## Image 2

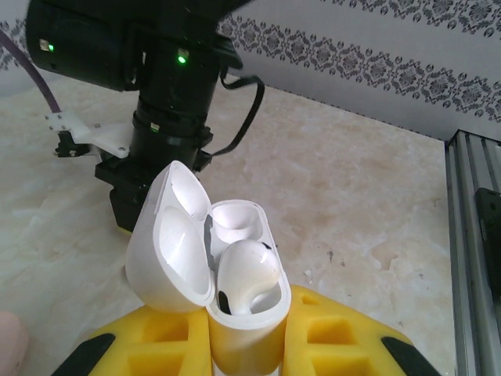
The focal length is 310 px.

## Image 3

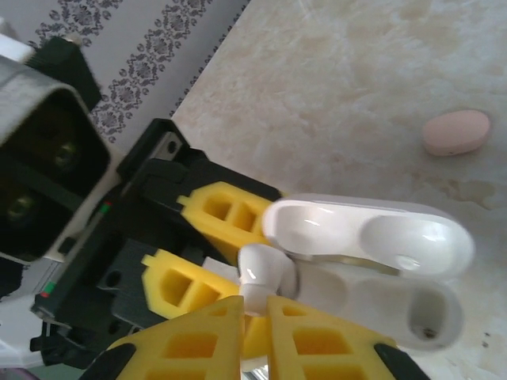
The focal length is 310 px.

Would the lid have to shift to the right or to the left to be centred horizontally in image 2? Right
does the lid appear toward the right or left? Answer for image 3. Right
